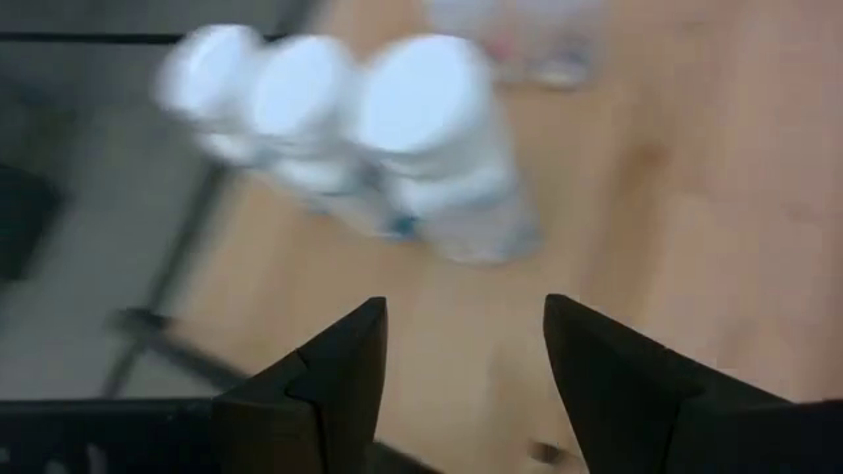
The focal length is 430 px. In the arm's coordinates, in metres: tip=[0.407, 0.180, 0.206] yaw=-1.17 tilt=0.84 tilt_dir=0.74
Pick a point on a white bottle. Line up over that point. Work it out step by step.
White bottle: pixel (428, 127)
Spot straight below the gripper: (551, 389)
Offset right in the picture ≈ -0.002 m
Offset up in the picture ≈ 0.046 m
Picture right, in the arm's axes = (cos(yaw), sin(yaw)) = (cos(-1.17), sin(-1.17)) = (0.390, -0.921)
Picture up, in the arm's axes = (-sin(yaw), cos(yaw)) = (0.921, 0.390)
Move = offset right × picture right + offset up × picture up = -0.002 × (0.390, -0.921) + 0.046 × (0.921, 0.390) = (0.042, 0.020) m
New position = tip + move = (0.407, 0.180) + (0.042, 0.020) = (0.449, 0.200) m
Length of the move = √(0.042² + 0.020²) = 0.047 m
Lined up before the move (within 0.02 m)? 0.047 ≥ 0.02, so no
